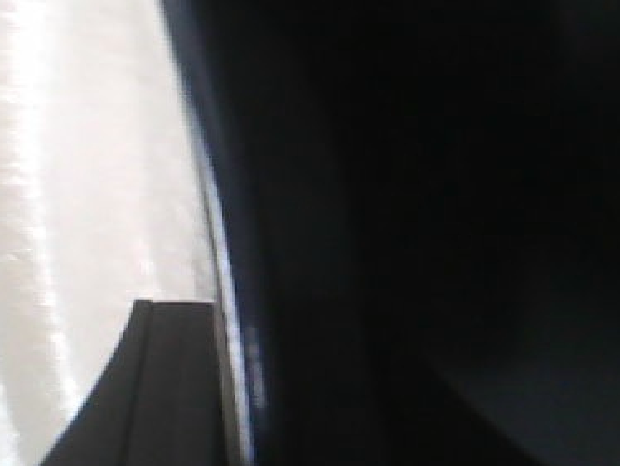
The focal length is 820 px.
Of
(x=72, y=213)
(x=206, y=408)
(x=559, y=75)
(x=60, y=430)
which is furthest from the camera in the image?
(x=60, y=430)

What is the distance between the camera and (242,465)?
7.5 centimetres

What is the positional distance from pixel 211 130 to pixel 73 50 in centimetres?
10.0

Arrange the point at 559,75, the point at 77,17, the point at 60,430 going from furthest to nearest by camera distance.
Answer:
1. the point at 60,430
2. the point at 77,17
3. the point at 559,75

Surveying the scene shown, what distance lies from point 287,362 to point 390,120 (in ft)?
0.261

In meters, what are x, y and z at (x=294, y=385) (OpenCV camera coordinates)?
(-0.002, 0.014, 0.079)

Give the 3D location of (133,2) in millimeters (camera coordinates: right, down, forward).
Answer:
(-41, -53, 183)

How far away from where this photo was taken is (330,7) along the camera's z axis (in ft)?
0.484

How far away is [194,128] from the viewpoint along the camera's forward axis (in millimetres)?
125

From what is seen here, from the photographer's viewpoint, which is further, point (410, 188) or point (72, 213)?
point (72, 213)

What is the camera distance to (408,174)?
0.152 meters

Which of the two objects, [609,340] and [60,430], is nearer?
[609,340]

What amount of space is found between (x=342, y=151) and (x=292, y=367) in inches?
3.00

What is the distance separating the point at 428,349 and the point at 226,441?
82 mm

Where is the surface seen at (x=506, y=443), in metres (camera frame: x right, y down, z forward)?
(0.017, 0.018, 0.077)

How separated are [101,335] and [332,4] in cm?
11.8

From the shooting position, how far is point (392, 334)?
94mm

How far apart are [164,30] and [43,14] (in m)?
0.040

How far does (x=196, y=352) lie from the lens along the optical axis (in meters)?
0.093

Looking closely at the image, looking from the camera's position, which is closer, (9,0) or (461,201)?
(461,201)

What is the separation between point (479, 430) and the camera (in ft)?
0.261

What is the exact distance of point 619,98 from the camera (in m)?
0.128

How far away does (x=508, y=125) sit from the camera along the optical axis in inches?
5.86
